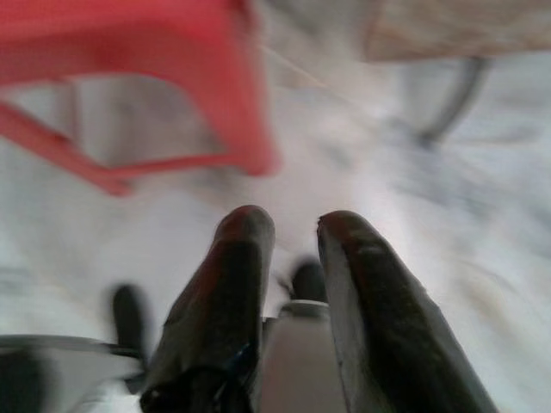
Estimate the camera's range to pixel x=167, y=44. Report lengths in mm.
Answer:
About 254 mm.
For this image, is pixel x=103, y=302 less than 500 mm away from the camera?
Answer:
No.
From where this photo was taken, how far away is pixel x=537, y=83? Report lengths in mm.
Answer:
About 751 mm.
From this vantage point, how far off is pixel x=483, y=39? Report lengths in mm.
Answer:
About 397 mm.
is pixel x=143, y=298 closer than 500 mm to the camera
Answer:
No.
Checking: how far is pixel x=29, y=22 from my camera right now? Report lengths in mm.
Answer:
About 239 mm.
